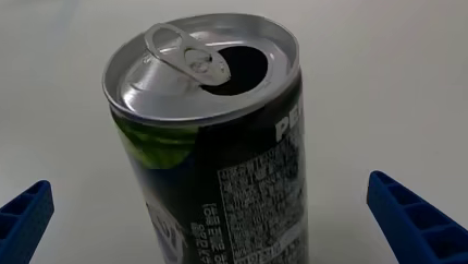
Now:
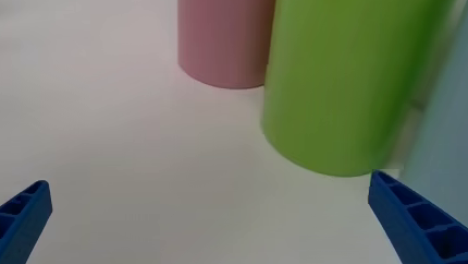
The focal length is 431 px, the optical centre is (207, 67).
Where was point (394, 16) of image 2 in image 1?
out of view
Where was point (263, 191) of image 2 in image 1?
out of view
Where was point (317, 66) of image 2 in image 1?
out of view
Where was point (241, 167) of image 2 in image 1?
out of view
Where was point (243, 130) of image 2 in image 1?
out of view
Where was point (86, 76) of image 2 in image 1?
out of view
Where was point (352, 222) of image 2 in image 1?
out of view
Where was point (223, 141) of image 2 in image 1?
out of view
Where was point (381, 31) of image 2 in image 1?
out of view
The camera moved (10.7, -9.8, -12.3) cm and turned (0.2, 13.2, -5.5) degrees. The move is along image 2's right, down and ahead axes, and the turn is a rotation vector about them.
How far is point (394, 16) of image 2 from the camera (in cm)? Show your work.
Same point in image 1: out of view, so can't triangulate
Estimated depth ≈ 33.0 cm
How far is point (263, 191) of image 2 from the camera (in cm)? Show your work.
Same point in image 1: out of view, so can't triangulate
Estimated depth ≈ 41.2 cm
